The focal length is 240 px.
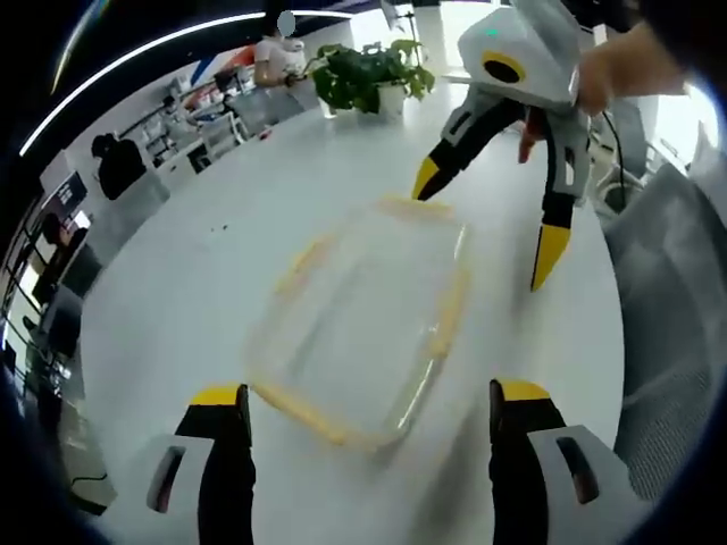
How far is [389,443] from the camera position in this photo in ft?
0.464

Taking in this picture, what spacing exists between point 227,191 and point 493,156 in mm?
596

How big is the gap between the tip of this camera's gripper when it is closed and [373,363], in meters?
0.065

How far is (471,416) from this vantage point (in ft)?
0.470

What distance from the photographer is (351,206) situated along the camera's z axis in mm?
332

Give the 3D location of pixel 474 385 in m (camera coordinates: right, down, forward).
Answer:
(0.080, 0.086, 0.158)

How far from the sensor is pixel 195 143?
185.7 cm

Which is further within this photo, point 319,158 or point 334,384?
point 319,158

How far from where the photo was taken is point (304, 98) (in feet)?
3.528

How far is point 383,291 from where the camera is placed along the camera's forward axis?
230 millimetres

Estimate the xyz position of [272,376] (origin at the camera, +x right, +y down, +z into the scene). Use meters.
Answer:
(-0.086, 0.091, 0.186)

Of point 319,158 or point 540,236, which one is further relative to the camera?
point 319,158

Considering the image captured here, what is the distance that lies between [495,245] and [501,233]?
2.5 cm

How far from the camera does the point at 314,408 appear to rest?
0.165 m

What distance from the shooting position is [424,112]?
2.172 feet

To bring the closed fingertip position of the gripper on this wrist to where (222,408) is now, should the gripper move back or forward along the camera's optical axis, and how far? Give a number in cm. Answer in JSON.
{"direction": "back", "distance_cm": 5.9}

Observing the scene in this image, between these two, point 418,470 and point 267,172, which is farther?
point 267,172

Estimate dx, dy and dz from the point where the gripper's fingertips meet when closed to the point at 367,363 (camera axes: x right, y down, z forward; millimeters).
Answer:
(1, 23, 61)

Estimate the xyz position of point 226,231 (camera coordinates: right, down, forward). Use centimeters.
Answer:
(-24.6, -7.2, 35.9)

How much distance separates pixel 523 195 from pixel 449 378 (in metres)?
0.293

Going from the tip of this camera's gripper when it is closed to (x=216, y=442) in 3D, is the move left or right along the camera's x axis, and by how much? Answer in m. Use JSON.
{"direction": "left", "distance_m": 0.043}

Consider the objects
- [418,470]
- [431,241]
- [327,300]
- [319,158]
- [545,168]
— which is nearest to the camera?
[418,470]

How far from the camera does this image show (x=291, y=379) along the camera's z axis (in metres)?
0.182

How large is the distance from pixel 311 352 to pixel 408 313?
3.60 inches

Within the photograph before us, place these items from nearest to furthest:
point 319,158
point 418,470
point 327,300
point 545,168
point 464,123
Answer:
point 418,470 → point 464,123 → point 327,300 → point 545,168 → point 319,158

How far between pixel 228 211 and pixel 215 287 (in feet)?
0.676

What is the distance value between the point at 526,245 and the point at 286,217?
330 millimetres
